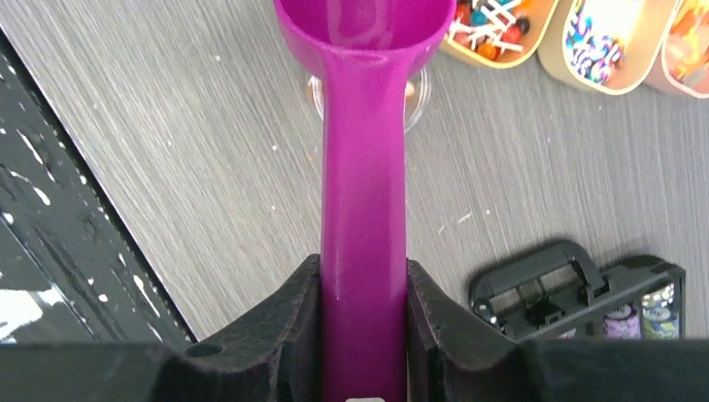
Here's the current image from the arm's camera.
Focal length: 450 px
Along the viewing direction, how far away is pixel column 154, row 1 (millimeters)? 317mm
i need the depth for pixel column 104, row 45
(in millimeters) 317mm
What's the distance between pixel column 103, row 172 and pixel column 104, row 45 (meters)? 0.09m
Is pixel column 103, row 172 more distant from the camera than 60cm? No
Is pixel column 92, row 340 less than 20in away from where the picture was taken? Yes
